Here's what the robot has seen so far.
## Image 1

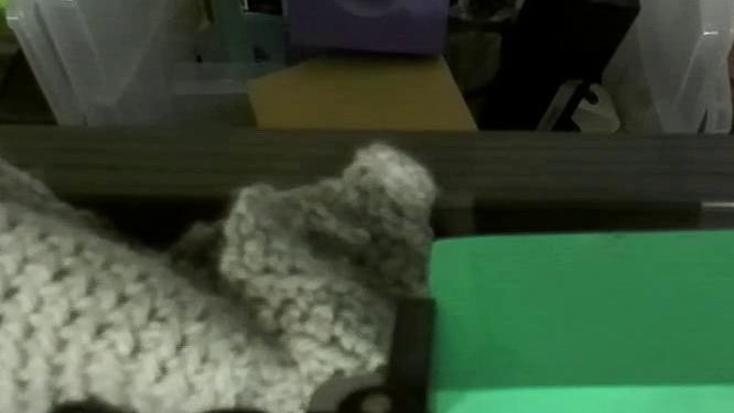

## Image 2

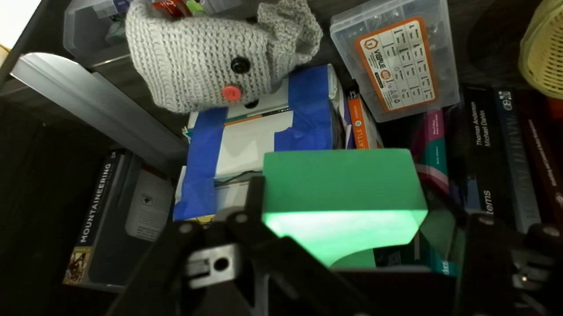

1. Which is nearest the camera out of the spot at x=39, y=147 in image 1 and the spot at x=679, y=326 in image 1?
The closer one is the spot at x=679, y=326 in image 1.
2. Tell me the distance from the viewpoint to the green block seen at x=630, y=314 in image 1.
Its depth is about 140 mm.
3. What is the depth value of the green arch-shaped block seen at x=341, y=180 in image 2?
About 148 mm from the camera.
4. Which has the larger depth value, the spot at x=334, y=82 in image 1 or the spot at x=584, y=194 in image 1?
the spot at x=334, y=82 in image 1
